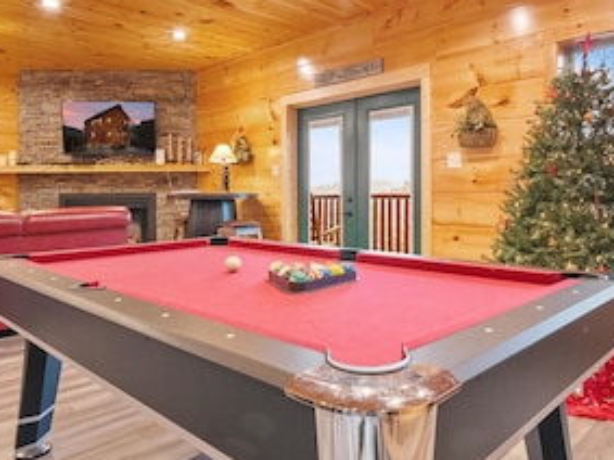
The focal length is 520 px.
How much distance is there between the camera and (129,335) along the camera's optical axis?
109cm

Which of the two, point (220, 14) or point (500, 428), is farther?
point (220, 14)

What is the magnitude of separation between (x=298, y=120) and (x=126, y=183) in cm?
272

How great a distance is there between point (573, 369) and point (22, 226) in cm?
364

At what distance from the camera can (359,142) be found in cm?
489

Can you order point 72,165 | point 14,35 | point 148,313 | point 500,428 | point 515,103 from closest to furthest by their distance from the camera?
point 500,428
point 148,313
point 515,103
point 14,35
point 72,165

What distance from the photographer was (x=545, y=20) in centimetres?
331

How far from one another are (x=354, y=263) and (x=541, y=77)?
2258 mm

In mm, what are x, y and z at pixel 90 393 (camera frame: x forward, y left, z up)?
(2796, 1075, -813)

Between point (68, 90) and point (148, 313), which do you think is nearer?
point (148, 313)

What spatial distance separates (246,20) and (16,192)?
415cm

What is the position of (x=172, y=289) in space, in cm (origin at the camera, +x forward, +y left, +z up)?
(154, 37, -16)

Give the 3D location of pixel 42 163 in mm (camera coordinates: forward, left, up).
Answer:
(6995, 3373, 899)

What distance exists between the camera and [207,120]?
6.74m

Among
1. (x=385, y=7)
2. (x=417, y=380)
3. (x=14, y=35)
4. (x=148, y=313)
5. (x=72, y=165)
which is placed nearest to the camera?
(x=417, y=380)

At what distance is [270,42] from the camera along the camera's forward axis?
18.1 feet

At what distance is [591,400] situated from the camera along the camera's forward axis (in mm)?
2455

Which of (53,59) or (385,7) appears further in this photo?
(53,59)

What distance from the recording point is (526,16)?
3411mm

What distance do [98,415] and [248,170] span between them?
3.94 meters

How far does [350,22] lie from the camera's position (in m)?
4.70

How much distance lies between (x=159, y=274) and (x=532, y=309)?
4.03ft

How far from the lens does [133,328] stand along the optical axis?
1.06 meters
